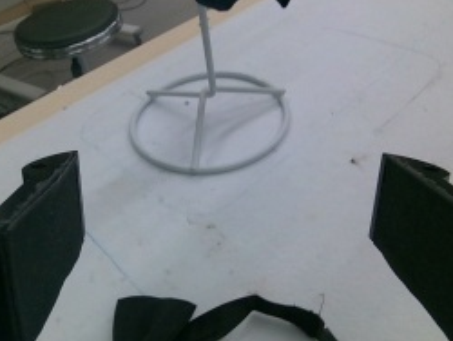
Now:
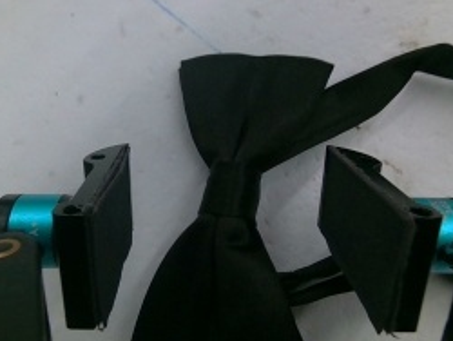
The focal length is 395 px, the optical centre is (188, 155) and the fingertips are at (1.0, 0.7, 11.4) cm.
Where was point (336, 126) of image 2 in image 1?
out of view
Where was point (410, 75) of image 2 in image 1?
[248, 312]
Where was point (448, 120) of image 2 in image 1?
out of view
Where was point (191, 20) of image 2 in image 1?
[131, 275]
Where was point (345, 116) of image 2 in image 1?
[205, 336]
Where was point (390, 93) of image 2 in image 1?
[234, 322]
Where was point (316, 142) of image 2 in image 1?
out of view
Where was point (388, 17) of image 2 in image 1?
[243, 276]
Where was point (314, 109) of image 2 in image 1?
[183, 331]
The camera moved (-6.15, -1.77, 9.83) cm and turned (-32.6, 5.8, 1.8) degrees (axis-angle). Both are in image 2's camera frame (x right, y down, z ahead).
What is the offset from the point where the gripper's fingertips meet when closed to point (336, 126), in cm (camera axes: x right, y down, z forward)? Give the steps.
Same point in image 1: out of view, so can't triangulate
Depth ≈ 11.6 cm
Right of the camera = (x - centre x) × depth / focal length = (336 - 188) × 11.6 / 395 = 4.3 cm
Down from the camera = (y - centre y) × depth / focal length = (126 - 155) × 11.6 / 395 = -0.9 cm
Offset = (right, down, depth) - fingertips = (4.3, -0.9, 11.6) - (1.0, 0.7, 11.4) = (3.3, -1.6, 0.2) cm
Would the fingertips close on that exact spot? maybe
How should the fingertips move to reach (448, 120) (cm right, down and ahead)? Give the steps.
Same point in image 1: out of view, so can't triangulate
Depth ≈ 12.5 cm
Right of the camera = (x - centre x) × depth / focal length = (448 - 188) × 12.5 / 395 = 8.2 cm
Down from the camera = (y - centre y) × depth / focal length = (120 - 155) × 12.5 / 395 = -1.1 cm
Offset = (right, down, depth) - fingertips = (8.2, -1.1, 12.5) - (1.0, 0.7, 11.4) = (7.2, -1.8, 1.1) cm
Would the fingertips close on that exact spot? no
